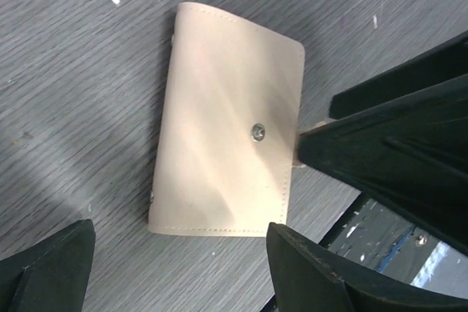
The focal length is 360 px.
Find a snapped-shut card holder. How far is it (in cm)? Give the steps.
Location: (221, 186)
Edges: (215, 235), (243, 19)
Size in the image = sqrt((243 - 215)**2 + (235 - 19)**2) = 218 px
Physical size ~ 10.5 cm
Depth = focal length * physical size / size in the image = 360 * 10.5 / 218 = 17.3 cm
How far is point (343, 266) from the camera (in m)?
0.10
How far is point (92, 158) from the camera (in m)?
0.16
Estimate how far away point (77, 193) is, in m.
0.16
